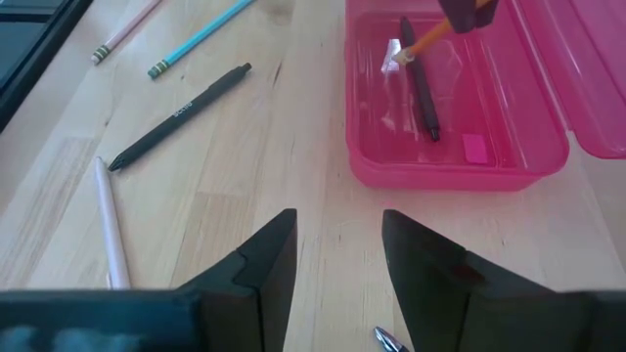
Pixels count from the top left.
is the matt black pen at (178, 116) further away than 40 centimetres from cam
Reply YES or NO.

NO.

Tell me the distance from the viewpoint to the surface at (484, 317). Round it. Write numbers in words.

Five centimetres.

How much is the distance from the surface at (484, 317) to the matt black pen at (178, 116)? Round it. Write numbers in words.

Twenty-six centimetres.

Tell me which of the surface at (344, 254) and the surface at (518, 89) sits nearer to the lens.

The surface at (344, 254).

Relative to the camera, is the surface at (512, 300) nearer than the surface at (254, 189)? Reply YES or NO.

YES.

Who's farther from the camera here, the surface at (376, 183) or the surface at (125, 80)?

The surface at (125, 80).

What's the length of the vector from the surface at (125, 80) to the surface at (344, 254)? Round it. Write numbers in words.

Twenty-five centimetres.

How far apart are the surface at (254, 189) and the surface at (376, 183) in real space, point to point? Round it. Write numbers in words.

Nine centimetres.

